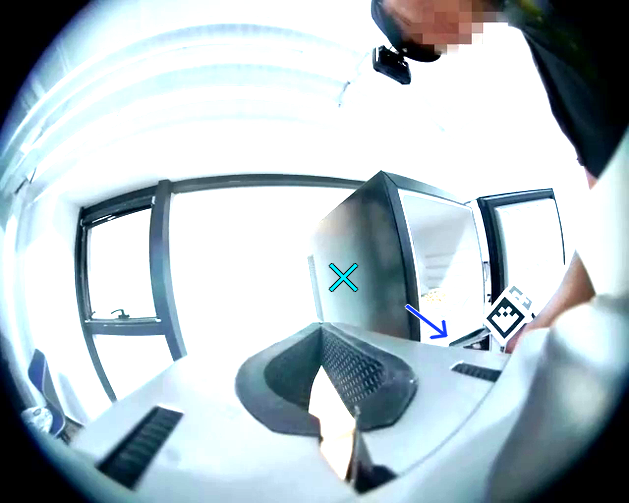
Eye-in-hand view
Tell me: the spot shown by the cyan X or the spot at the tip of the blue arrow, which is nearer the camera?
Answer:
The spot shown by the cyan X.
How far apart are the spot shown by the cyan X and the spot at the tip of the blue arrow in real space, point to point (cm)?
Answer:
46.7 centimeters.
